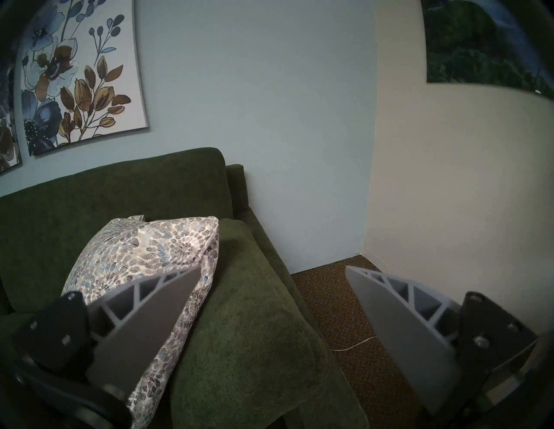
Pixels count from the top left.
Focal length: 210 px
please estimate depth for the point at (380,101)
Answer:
Looks like 43.4 inches.
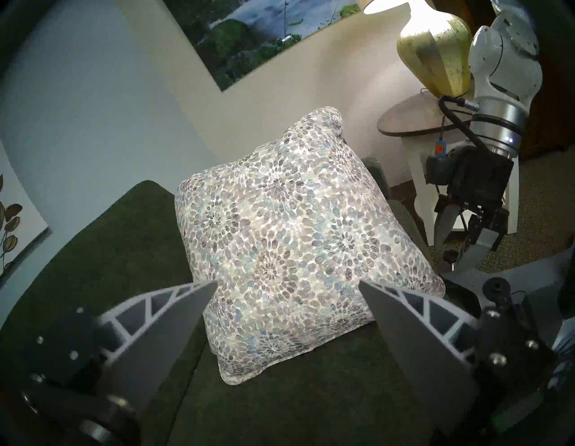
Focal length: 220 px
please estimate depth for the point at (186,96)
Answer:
Looks like 56.0 inches.
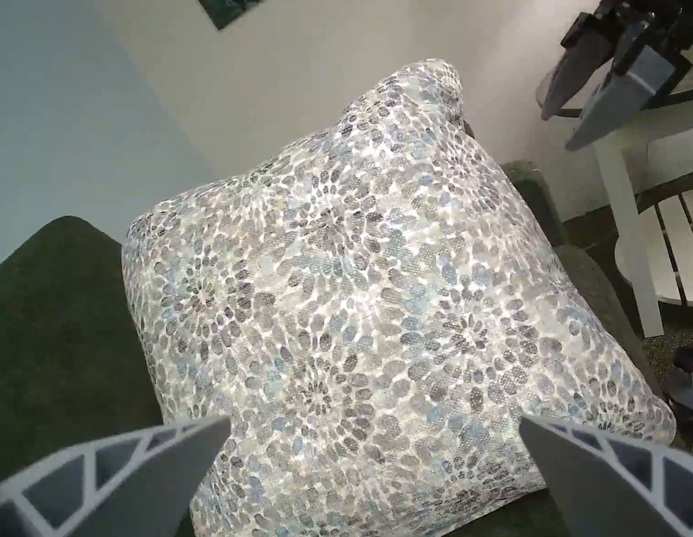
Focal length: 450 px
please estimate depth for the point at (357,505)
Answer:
Looks like 12.7 inches.
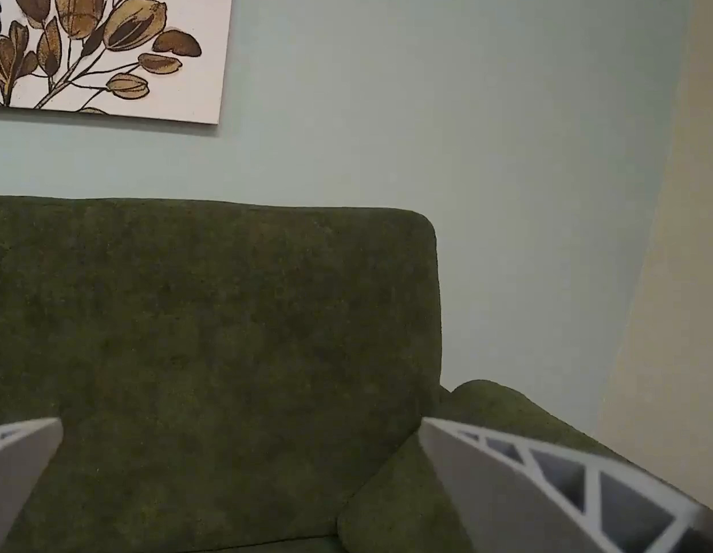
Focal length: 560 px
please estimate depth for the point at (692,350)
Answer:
Looks like 57.8 inches.
